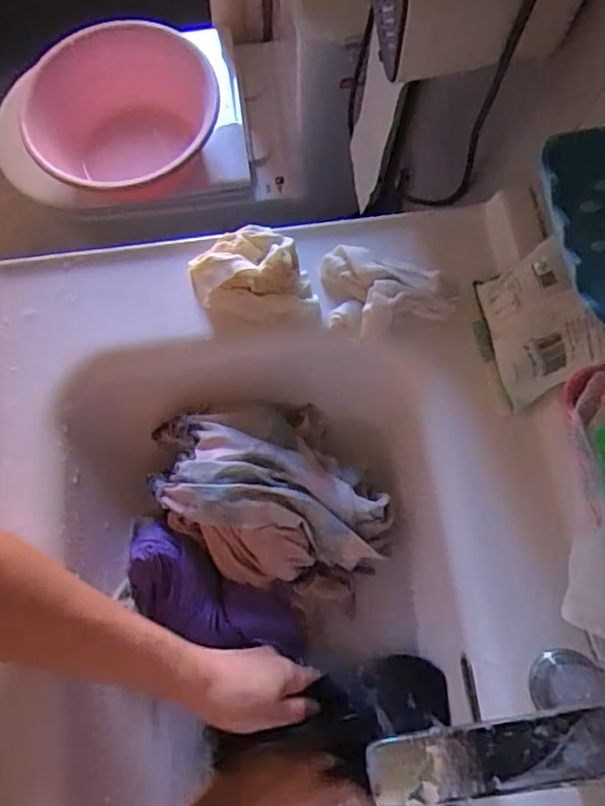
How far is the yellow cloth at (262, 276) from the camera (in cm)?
51.6
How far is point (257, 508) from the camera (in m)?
0.50
